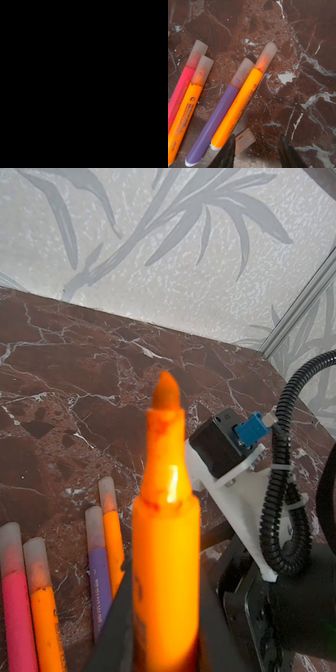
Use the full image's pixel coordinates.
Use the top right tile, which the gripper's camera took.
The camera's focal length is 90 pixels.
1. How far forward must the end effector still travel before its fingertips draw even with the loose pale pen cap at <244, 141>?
Approximately 1.2 cm
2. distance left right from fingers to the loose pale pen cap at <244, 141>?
1.3 cm left
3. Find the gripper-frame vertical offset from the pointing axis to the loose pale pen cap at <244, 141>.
2.2 cm down
